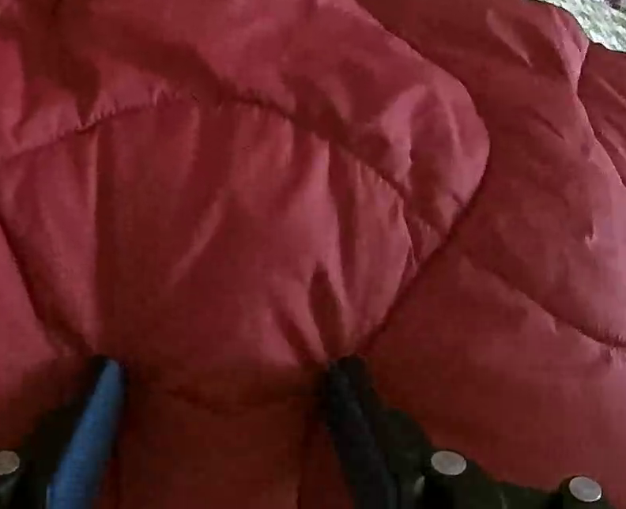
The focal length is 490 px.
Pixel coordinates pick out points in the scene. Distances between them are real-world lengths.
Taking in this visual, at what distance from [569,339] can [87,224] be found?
0.129 m

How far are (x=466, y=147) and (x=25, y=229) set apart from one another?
131 millimetres

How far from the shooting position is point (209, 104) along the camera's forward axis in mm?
129

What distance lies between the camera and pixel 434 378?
0.360ft

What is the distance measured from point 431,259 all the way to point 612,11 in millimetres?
783

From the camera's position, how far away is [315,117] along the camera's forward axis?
13.6 cm

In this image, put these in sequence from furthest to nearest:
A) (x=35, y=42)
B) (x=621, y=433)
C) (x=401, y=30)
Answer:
1. (x=401, y=30)
2. (x=35, y=42)
3. (x=621, y=433)

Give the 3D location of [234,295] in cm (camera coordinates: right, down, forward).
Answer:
(-1.7, 0.9, 10.6)

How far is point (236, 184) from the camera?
118 mm

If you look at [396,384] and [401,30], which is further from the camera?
[401,30]

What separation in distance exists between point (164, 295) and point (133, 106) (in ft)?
0.185

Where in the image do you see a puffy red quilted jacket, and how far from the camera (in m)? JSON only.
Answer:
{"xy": [234, 170], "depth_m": 0.120}

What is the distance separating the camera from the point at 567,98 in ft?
0.621

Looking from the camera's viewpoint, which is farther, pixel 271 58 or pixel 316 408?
pixel 271 58

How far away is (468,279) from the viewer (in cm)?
12.4

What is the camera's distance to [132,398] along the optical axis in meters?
0.099

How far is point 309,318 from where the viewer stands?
0.360ft

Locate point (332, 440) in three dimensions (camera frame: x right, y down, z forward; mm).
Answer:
(5, 40, 100)
